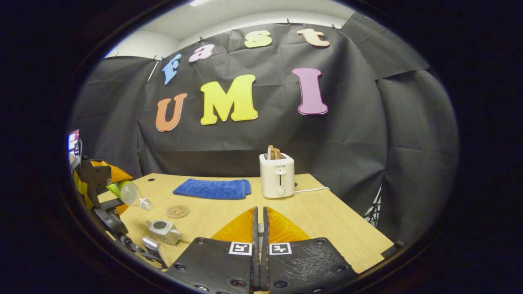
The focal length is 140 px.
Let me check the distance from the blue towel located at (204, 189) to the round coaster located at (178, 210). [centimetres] 20.1cm
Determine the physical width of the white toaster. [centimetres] 11.8cm
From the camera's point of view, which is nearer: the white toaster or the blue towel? The white toaster
